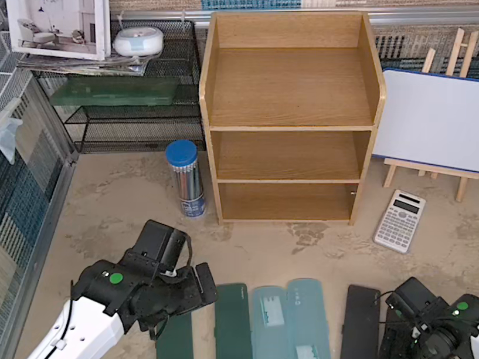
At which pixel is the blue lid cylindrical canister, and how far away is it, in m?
(182, 155), 0.938 m
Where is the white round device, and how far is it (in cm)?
(132, 41), 87.5 cm
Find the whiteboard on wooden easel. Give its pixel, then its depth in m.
(454, 124), 1.011 m
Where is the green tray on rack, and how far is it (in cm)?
(77, 91), 100.8 cm
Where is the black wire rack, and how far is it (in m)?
(164, 106), 0.959 m
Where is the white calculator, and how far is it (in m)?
(398, 227), 1.042 m
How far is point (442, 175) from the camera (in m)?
1.066
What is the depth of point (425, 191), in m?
1.122
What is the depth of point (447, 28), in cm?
101.1
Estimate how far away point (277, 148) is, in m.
1.004
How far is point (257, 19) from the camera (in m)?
0.930
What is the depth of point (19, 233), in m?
1.030
